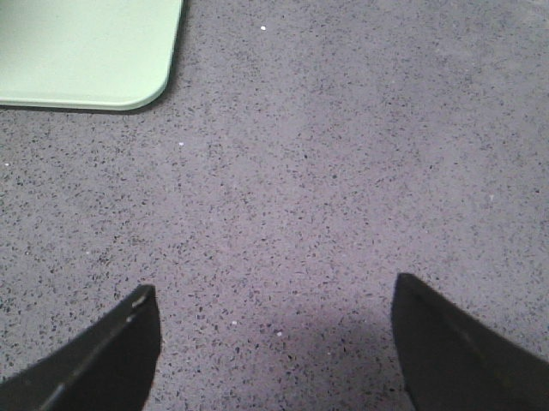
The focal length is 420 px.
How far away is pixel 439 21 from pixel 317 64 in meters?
0.13

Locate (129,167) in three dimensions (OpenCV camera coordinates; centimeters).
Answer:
(-10.2, -2.0, 30.1)

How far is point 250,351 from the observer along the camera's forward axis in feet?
0.80

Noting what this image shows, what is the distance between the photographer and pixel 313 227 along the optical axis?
0.930 ft

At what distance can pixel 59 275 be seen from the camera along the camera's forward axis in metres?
0.26

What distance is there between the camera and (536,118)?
33.9cm

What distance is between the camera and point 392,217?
290 millimetres

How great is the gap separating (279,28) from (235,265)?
0.23 m

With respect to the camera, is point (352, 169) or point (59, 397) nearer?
point (59, 397)

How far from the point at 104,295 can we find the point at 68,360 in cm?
19.3

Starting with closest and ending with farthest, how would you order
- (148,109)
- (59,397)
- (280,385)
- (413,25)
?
1. (59,397)
2. (280,385)
3. (148,109)
4. (413,25)

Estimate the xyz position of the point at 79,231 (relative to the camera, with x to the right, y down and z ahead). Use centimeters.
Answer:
(-12.5, 2.3, 27.6)

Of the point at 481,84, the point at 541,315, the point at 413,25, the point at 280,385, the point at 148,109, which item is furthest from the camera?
the point at 413,25

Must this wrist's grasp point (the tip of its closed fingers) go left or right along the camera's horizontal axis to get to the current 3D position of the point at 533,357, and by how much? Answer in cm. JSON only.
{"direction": "right", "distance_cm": 4.1}

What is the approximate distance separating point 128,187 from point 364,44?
234 mm

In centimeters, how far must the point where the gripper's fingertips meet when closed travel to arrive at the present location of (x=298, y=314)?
14.4

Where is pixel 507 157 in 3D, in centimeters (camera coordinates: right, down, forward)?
(17.6, -2.9, 31.9)

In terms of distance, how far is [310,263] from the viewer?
27.1 cm

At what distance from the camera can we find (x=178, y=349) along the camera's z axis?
0.24 meters

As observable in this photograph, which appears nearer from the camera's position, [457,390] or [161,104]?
[457,390]

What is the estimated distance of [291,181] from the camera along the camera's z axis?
0.30 m

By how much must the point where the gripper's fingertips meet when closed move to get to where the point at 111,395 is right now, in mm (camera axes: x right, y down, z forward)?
(-34, 7, -34)

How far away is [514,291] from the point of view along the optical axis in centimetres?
26.7

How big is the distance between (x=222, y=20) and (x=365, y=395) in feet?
1.05

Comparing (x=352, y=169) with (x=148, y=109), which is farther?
(x=148, y=109)

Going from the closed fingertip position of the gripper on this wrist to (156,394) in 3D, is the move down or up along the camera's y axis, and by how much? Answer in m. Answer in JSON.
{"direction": "down", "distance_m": 0.076}

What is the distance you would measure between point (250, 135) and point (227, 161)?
0.03 metres
